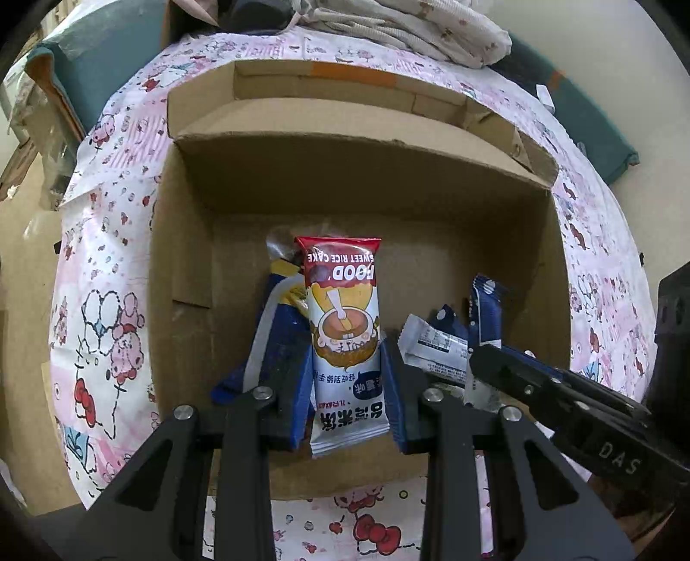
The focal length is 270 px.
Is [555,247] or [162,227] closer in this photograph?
[162,227]

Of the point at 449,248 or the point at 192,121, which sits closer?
the point at 192,121

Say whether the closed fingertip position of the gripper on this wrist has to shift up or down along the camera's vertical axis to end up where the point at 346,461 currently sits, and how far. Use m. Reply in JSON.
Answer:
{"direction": "down", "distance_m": 0.070}

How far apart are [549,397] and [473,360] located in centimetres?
4.9

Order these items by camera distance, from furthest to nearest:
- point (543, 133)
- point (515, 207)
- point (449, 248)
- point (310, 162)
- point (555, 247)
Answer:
point (543, 133) > point (449, 248) > point (515, 207) > point (555, 247) > point (310, 162)

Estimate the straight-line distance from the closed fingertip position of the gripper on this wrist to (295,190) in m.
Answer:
0.111

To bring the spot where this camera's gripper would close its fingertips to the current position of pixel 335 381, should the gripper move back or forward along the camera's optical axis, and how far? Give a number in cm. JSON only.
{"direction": "back", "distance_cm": 2.2}

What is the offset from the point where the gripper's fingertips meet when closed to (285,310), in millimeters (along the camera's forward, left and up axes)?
(28, 37, 14)

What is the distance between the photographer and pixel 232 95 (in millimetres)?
216

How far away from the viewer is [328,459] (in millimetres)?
126

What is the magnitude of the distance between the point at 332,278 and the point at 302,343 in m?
0.032

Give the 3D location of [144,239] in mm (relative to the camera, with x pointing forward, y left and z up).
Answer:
(207, 201, 37)

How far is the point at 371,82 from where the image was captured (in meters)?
0.244

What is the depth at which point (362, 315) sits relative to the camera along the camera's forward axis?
119 mm

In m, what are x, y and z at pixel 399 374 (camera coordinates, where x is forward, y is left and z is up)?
(0.092, -0.019, -0.036)

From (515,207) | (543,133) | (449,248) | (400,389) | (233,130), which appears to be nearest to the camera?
(400,389)

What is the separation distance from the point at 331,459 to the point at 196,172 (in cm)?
18.7

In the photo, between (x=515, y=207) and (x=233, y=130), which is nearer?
(x=233, y=130)

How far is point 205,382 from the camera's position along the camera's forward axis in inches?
6.14

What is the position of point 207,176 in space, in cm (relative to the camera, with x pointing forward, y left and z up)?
(14.0, 8.6, 6.2)

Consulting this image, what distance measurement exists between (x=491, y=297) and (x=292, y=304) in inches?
4.63

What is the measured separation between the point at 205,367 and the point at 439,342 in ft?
0.581

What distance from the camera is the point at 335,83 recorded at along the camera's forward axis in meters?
0.238

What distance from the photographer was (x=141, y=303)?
0.188m

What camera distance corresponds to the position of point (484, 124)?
24.6 centimetres

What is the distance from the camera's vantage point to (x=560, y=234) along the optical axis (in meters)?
0.167

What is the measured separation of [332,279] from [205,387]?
123 millimetres
